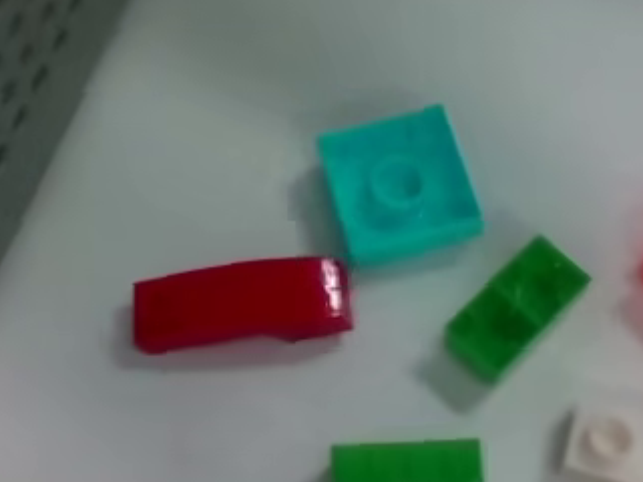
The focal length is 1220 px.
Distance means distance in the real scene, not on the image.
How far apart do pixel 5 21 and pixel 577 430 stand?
147mm

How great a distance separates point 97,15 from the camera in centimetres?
28.9

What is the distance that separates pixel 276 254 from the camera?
287 mm

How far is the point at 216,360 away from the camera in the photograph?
0.278 meters

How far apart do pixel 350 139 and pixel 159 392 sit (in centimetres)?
7.4

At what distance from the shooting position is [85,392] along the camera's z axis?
0.905 feet

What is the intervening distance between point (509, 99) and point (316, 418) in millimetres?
92

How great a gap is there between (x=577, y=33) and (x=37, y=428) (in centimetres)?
16.2

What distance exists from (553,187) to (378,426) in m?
0.071

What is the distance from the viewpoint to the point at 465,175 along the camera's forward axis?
0.281 m

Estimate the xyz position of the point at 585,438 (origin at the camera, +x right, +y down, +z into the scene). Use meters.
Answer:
(0.056, 0.042, 0.266)

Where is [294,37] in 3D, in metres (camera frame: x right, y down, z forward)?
(-0.007, -0.052, 0.309)

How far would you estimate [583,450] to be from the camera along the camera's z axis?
26.4 cm

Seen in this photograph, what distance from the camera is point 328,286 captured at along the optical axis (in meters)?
0.272

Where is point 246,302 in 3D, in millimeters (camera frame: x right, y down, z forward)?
(-17, 14, 271)

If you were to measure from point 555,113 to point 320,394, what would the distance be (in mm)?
90

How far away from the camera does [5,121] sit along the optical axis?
0.838 feet

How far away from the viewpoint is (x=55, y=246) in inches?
11.39
